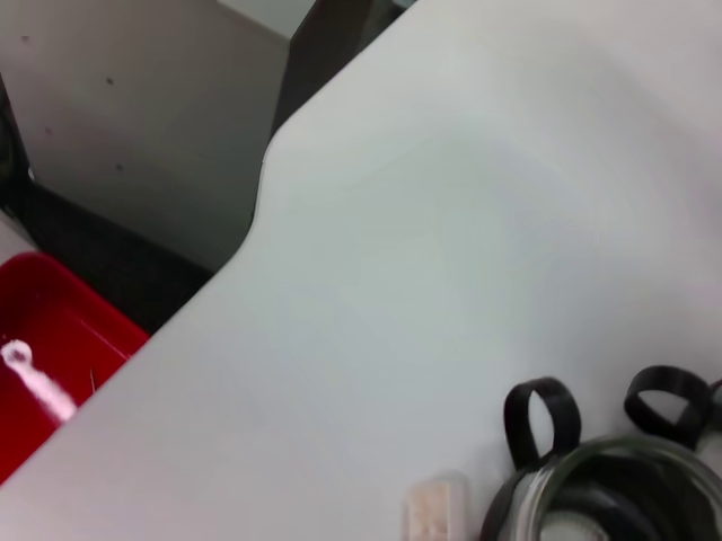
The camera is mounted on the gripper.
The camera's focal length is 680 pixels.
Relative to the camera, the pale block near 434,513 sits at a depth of 21.4 cm.
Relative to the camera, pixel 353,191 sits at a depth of 26.4 cm.
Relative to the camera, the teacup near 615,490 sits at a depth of 21.8 cm.
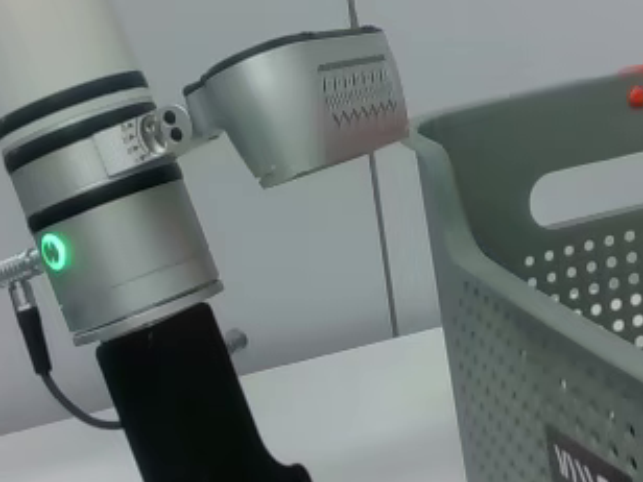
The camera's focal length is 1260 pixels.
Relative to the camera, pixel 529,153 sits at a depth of 55.6 cm.
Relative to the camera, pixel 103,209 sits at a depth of 40.4 cm.
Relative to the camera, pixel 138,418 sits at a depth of 41.8 cm.
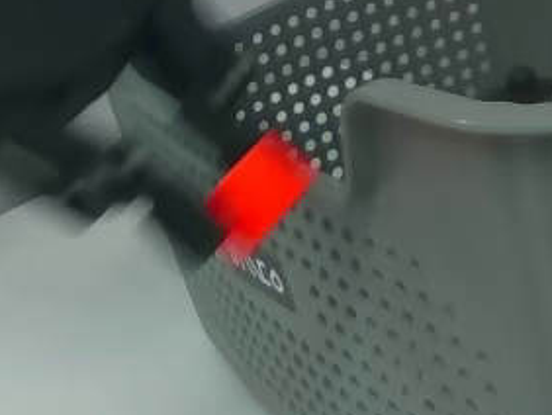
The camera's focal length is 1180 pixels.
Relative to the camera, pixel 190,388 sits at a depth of 53.2 cm.
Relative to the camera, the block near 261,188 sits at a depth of 32.7 cm.
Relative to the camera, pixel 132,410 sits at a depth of 52.9 cm.
